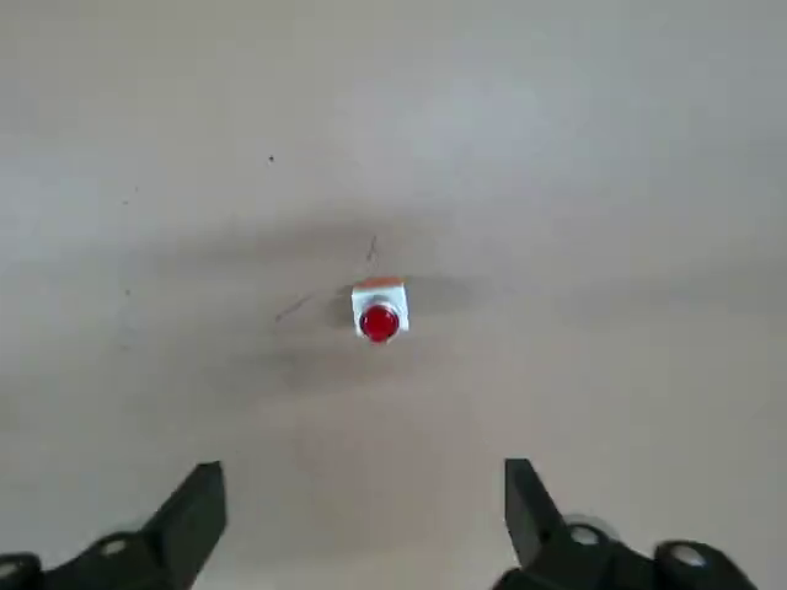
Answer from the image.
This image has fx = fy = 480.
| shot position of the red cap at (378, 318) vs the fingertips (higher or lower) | higher |
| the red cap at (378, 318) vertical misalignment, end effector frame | up 24 millimetres |
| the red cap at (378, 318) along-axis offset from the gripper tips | 149 millimetres |
